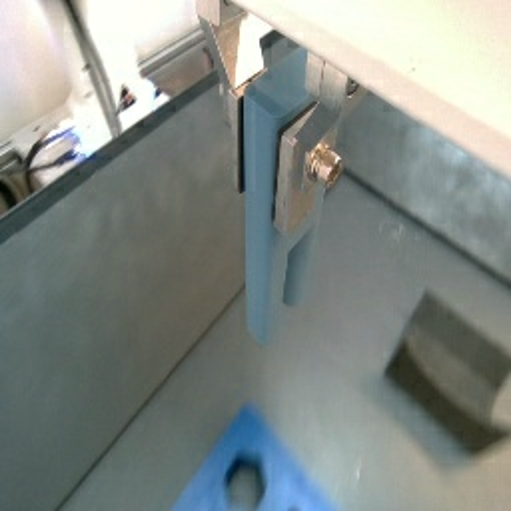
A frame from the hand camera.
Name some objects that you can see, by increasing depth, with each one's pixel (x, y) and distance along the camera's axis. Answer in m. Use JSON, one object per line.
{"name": "blue plastic board", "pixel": [276, 264], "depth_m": 0.177}
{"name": "blue plastic board", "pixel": [286, 486], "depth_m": 0.311}
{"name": "gray curved block", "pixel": [454, 370], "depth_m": 0.409}

